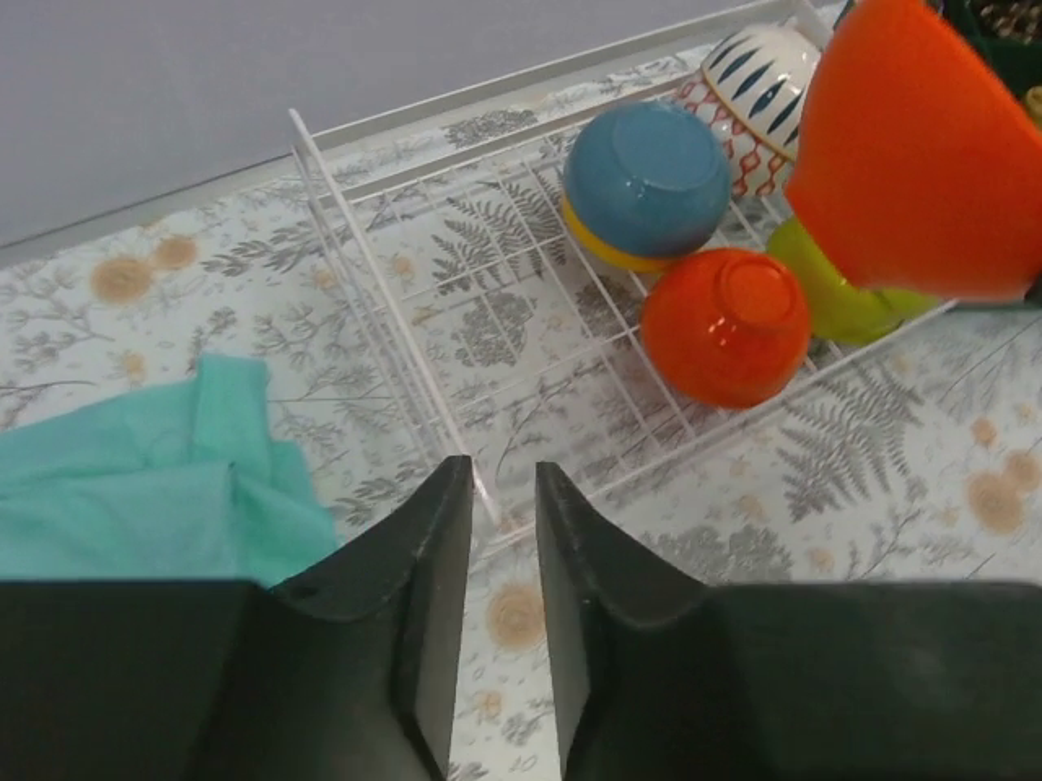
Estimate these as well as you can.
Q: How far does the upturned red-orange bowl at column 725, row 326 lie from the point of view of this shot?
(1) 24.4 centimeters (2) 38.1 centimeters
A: (2) 38.1 centimeters
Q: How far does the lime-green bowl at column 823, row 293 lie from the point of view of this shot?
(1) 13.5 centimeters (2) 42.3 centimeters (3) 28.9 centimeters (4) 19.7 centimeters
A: (2) 42.3 centimeters
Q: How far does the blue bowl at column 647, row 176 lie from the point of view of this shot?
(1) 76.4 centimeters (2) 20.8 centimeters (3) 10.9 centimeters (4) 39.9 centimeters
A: (4) 39.9 centimeters
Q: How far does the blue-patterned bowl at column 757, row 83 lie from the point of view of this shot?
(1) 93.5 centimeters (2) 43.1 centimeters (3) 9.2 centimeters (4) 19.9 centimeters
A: (2) 43.1 centimeters
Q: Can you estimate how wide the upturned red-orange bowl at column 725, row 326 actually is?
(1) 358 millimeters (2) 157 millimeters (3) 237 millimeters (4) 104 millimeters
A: (4) 104 millimeters
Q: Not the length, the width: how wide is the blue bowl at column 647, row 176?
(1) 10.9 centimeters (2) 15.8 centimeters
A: (1) 10.9 centimeters
